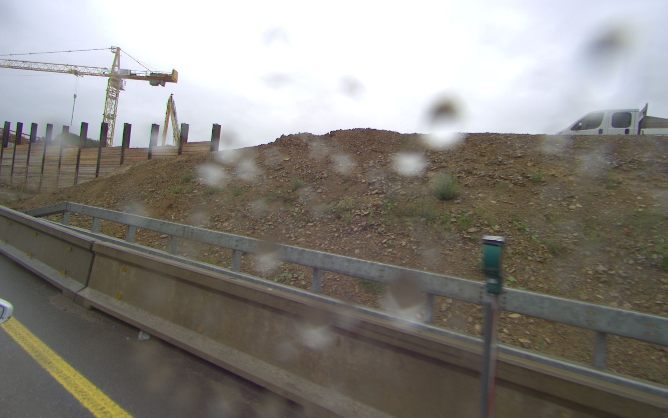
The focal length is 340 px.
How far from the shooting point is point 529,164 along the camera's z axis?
384 inches

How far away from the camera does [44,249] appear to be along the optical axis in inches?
216

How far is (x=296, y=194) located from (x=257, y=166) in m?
3.54

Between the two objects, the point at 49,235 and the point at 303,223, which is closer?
the point at 49,235

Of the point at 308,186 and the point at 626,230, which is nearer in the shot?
the point at 626,230

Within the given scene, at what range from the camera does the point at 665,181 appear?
8177mm

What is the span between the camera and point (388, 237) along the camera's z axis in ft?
25.6

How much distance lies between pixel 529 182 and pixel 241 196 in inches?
331

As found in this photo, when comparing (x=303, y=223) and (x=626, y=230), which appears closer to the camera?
(x=626, y=230)

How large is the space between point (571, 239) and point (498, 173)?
3.25 m

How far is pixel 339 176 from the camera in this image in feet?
37.4

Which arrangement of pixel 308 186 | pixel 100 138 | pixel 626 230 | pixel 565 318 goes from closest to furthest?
pixel 626 230
pixel 565 318
pixel 308 186
pixel 100 138

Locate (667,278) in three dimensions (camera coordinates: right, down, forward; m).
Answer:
(5.26, 0.91, 5.44)

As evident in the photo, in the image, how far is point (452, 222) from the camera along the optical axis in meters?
7.94

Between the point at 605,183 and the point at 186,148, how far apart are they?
71.3ft

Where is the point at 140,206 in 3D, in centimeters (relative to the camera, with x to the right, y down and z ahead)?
(-723, -44, 1271)

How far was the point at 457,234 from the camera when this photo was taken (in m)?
7.52

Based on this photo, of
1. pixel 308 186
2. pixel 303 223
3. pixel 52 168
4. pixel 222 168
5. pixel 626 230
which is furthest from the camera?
pixel 52 168

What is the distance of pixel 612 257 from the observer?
616 cm

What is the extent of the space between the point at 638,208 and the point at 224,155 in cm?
1458

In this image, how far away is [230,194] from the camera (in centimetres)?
1165

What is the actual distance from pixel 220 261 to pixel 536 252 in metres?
6.79

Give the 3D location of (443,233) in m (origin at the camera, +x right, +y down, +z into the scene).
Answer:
(2.40, 0.33, 7.63)
